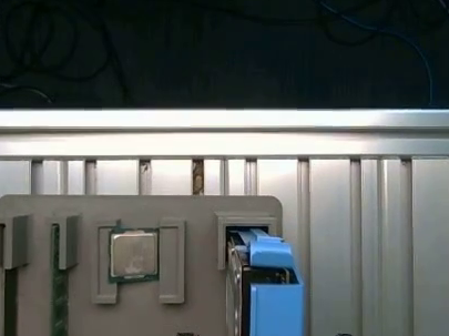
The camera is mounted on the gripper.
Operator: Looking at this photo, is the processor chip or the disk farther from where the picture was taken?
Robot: The processor chip, by depth.
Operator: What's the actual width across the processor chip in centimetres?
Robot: My estimate is 3.3 centimeters.
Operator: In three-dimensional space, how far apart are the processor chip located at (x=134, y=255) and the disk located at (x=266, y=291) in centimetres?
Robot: Around 16.4 centimeters, point to point.
